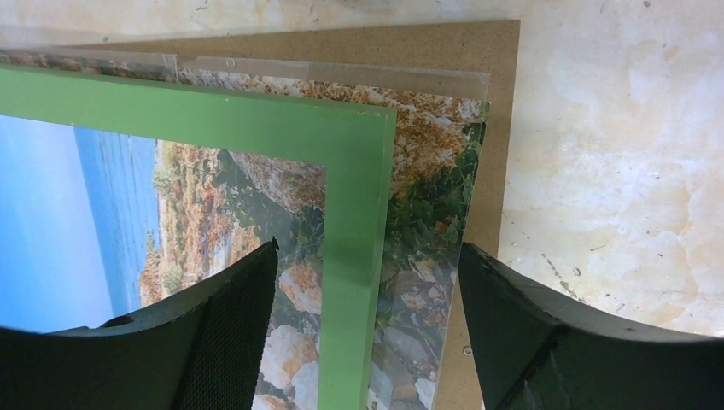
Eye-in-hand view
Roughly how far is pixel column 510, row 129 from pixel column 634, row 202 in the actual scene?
about 5.5 cm

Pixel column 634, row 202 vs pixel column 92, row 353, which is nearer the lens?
pixel column 92, row 353

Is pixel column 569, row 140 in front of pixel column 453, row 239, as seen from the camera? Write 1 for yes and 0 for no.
1

